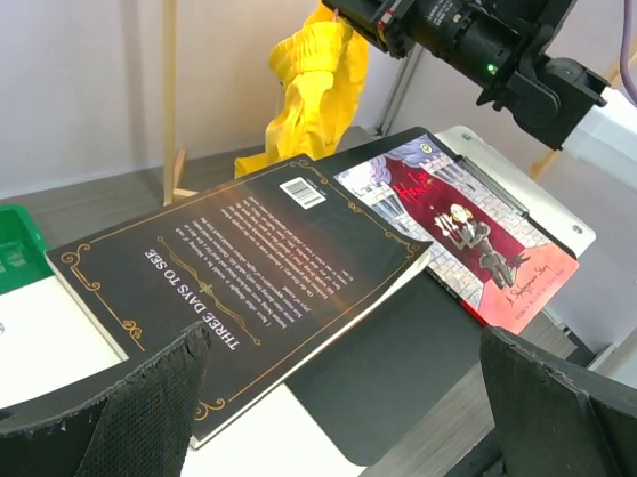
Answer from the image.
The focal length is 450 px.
(1) how far from the book near (x=275, y=257) are the gripper tips right now
In metres, please.
Solution: 0.160
